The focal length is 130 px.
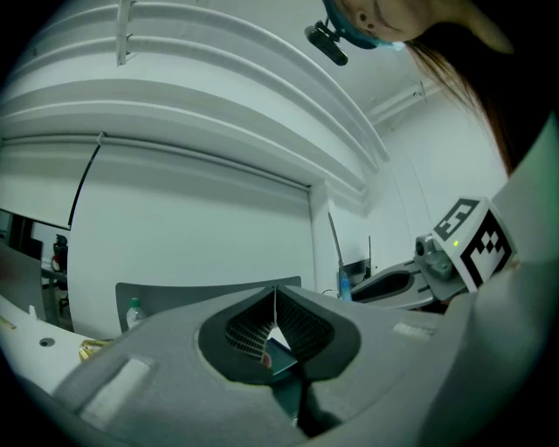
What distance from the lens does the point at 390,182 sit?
1.573 meters

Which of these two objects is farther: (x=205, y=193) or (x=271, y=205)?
(x=271, y=205)

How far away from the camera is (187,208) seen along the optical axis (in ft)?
2.242

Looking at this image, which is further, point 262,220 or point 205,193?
point 262,220

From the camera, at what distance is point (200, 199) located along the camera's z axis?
73.9cm

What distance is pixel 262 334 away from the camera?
0.272 ft

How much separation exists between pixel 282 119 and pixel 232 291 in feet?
3.902

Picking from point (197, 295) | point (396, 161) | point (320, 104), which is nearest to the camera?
point (197, 295)

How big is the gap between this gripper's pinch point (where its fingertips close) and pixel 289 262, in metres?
0.948

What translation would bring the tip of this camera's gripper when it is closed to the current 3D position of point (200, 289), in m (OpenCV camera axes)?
(-0.293, 0.192, 0.299)

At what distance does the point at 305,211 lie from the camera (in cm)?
125.3

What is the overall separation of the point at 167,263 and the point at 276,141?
111.6 centimetres

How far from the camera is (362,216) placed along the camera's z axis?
67.45 inches

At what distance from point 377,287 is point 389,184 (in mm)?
2187

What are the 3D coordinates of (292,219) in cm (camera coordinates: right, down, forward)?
(11.6, -2.4, 113.5)

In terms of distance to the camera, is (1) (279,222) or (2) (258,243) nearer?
(2) (258,243)

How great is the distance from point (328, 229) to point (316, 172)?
0.536 metres

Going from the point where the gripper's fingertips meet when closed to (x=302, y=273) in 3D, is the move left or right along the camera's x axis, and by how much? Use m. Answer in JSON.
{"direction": "right", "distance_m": 0.195}

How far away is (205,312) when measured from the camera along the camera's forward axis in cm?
6.1

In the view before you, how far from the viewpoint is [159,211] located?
1.919ft

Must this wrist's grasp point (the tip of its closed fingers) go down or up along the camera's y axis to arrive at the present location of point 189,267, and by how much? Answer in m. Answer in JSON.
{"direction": "down", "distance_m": 0.196}

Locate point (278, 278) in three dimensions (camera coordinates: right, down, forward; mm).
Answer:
(-4, 412, 929)

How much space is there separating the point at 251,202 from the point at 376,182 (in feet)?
6.379

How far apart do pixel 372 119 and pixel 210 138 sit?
2.275 m

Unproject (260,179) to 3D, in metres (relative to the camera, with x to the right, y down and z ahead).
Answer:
(-0.146, -0.350, 1.037)

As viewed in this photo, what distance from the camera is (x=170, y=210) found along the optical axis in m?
0.624

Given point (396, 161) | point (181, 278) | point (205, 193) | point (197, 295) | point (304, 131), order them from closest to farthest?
point (197, 295) → point (181, 278) → point (205, 193) → point (304, 131) → point (396, 161)
